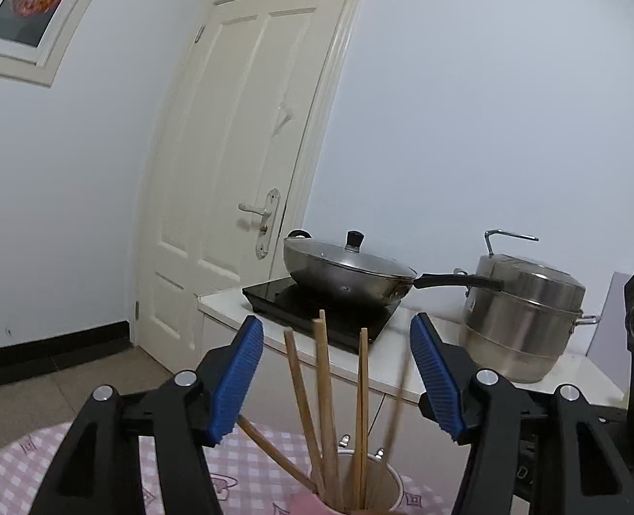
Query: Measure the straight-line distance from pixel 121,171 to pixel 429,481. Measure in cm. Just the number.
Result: 165.1
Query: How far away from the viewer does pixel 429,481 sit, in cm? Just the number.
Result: 40.1
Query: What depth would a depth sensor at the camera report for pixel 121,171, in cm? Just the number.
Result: 122.4
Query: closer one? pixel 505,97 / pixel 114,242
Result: pixel 505,97
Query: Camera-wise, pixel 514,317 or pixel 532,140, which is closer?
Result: pixel 514,317
